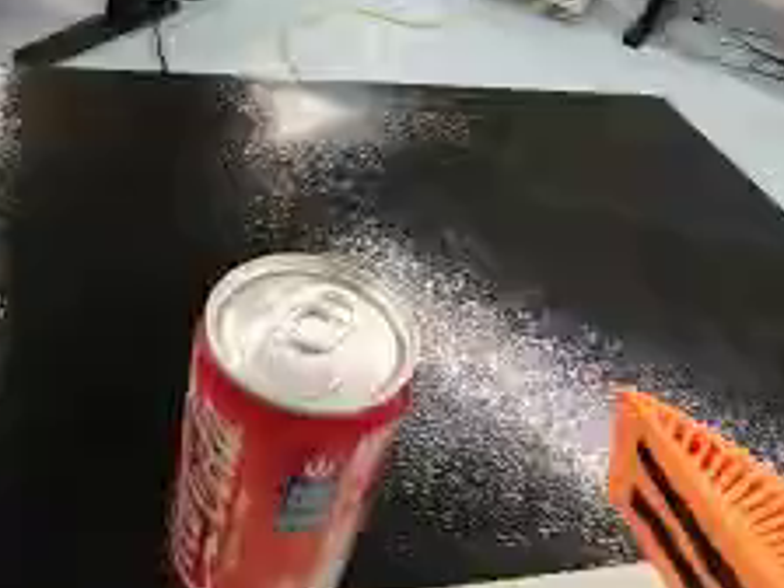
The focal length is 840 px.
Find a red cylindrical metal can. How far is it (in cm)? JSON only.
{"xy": [267, 495], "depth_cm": 21.4}
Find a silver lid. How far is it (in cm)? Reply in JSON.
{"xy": [309, 330], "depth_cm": 21.3}
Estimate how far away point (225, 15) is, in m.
2.529
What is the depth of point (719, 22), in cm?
328.2
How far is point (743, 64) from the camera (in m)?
2.976
